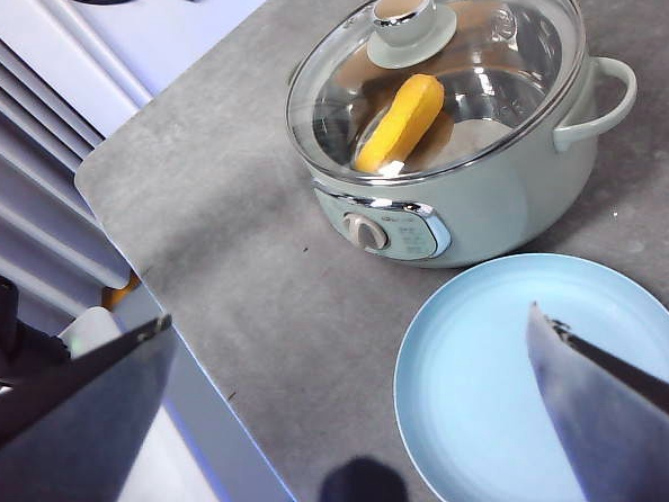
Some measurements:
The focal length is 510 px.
If this photo were flipped top-to-bottom, on which side of centre would the lid be: left or right?
Right
Does moving the lid to the image centre require decreasing its x-coordinate?
Yes
Would a small pan to the left move the plate seen at <471, 343> closer to the edge of the picture?
Yes
